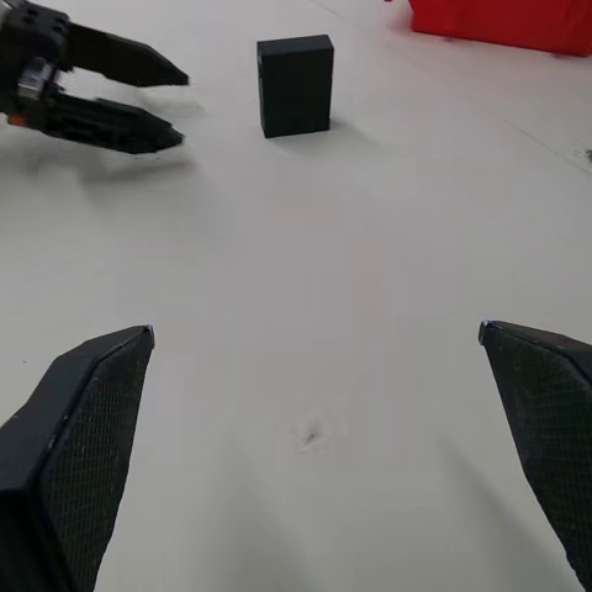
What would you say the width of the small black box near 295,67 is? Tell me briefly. Roughly 45 mm.
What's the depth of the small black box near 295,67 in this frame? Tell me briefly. Depth: 286 mm.
